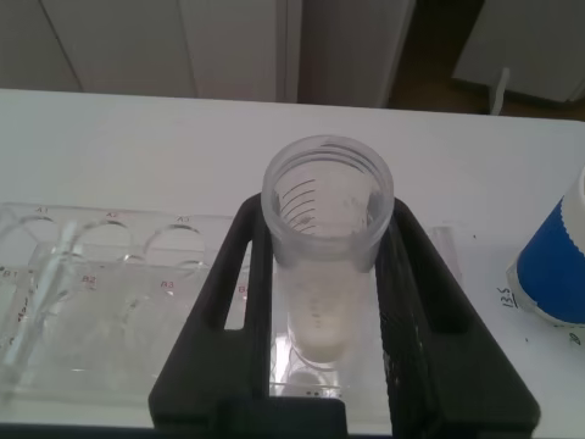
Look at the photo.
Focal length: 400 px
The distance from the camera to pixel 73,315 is 175 millimetres.
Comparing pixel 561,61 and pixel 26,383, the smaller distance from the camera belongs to pixel 26,383.
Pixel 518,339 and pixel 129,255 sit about 231 millimetres from each other.
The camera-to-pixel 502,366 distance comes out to 71 millimetres.
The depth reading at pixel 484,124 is 344 millimetres.
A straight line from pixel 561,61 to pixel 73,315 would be 1557 millimetres long.
